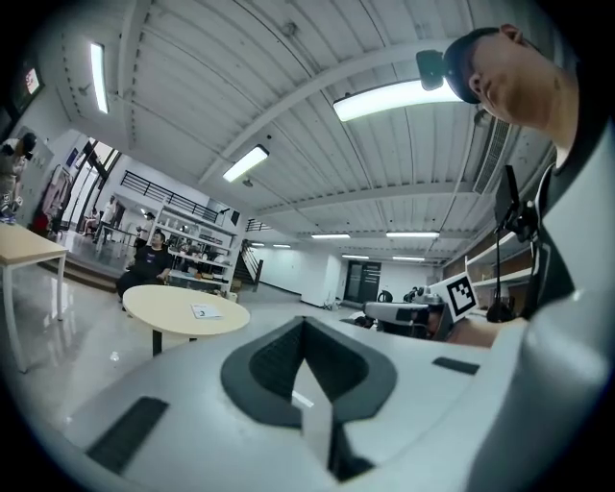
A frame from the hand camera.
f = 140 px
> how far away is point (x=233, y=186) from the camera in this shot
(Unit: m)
It's about 3.17 m away.
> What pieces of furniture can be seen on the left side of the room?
A round table, a rectangular table and shelves
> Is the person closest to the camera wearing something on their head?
Yes, a dark cap or headgear
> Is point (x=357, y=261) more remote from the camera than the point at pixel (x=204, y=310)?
Yes
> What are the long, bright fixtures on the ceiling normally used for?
Lighting the room
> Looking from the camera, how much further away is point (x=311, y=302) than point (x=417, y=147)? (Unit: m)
Depth difference is 4.13 m.
